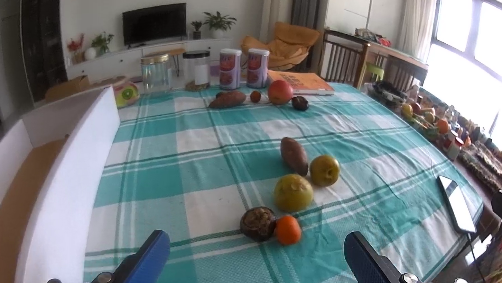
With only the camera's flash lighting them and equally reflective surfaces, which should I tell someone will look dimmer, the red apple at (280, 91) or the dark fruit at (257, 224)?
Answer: the red apple
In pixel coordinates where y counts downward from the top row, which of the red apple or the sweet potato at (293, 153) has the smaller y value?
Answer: the red apple
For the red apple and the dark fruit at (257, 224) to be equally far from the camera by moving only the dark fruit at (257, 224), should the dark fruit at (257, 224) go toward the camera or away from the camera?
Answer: away from the camera
